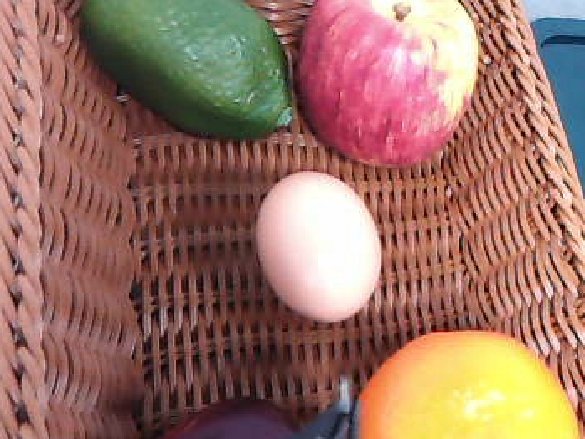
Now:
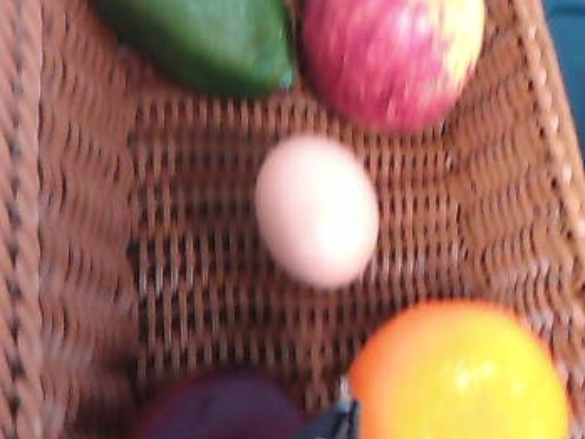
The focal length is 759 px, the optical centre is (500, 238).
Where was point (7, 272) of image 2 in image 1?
[10, 318]
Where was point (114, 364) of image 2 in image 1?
[120, 406]
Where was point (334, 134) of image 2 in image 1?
[334, 170]
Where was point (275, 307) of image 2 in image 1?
[280, 343]
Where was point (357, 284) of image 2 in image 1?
[362, 316]
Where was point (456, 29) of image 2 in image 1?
[451, 62]
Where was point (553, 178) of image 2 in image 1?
[554, 204]
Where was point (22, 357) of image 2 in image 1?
[27, 402]
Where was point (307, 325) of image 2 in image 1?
[313, 360]
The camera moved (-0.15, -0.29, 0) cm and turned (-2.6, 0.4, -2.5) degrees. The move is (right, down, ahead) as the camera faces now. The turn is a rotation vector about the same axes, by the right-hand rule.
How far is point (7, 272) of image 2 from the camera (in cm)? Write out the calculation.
Match in image 1: (10, 318)
Lens distortion: small
Without the rotation = (10, 318) rotated by (2.6, -0.4, 2.5) degrees = (2, 262)
Shift in y = 262 − 272 = -10 px
Pixels from centre = 262 − 238 = 24 px
Depth = (focal length × move down − pixels from centre × move ahead) / shift = (759 × (-0.29) − 24 × 0) / (-10) = (-220.11 − 0) / (-10) = -220.11 / (-10) = 22.0 cm
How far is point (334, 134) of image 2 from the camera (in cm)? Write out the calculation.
Match in image 1: (334, 170)
Lens distortion: small
Without the rotation = (334, 170) rotated by (2.6, -0.4, 2.5) degrees = (331, 128)
Shift in y = 128 − 134 = -6 px, too small to triangulate
Depth ≈ 32.5 cm
